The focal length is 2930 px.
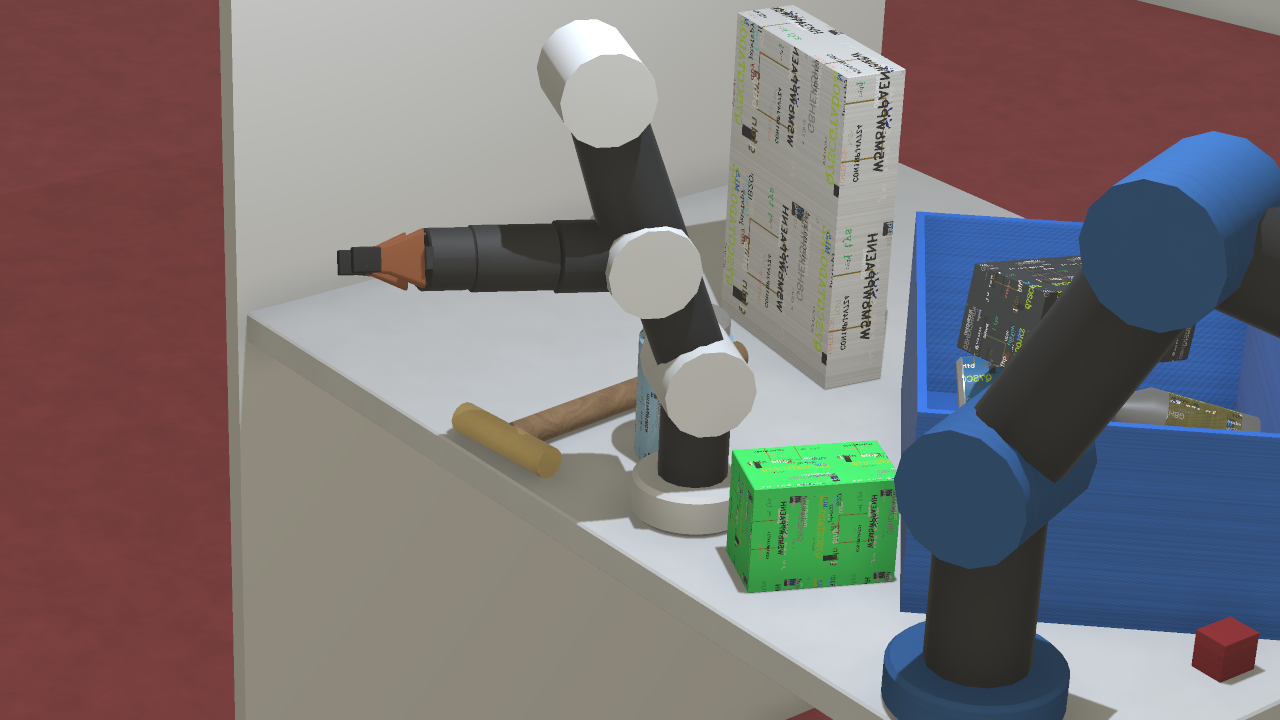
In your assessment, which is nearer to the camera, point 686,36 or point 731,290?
point 731,290

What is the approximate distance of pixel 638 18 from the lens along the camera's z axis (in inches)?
113.18

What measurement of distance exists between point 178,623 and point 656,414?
1.30m

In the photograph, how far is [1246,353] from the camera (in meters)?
2.54

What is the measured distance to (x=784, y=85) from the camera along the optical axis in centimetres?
256.8

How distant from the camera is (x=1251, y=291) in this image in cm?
187.6

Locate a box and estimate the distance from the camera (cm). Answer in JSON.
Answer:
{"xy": [811, 193], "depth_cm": 255.7}

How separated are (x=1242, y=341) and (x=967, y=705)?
0.63 m

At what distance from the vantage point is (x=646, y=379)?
7.908 ft

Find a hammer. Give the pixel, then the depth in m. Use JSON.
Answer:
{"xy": [546, 424], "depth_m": 2.465}

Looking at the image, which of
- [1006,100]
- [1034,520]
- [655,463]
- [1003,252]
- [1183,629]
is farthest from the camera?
[1006,100]

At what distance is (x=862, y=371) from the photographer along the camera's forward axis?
8.553 feet

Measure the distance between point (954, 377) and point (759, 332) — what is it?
0.20 meters

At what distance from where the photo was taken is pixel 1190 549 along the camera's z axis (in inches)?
86.56

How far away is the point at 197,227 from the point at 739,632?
8.597ft

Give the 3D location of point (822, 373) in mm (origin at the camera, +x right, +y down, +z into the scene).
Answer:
(161, 12, 2593)

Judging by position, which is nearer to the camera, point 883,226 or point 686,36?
point 883,226

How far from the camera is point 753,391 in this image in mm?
2300

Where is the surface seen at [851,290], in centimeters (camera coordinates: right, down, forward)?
(18.5, -6.1, 256.5)
